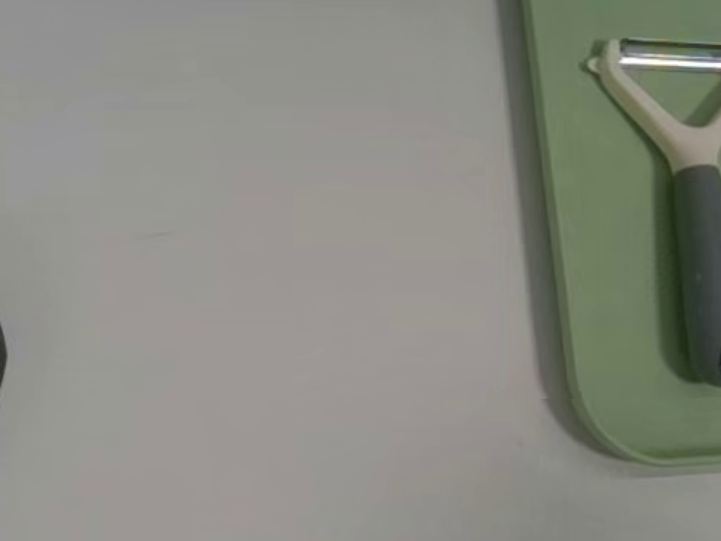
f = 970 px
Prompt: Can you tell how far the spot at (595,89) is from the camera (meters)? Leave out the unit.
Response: 0.403

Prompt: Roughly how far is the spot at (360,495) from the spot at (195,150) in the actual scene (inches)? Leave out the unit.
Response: 5.5

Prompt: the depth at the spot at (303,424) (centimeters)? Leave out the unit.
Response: 33.7

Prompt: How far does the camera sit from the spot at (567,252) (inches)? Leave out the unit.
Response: 14.9

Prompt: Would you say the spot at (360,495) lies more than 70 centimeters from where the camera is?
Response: nope

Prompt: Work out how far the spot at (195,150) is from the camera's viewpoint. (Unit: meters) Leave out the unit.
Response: 0.359

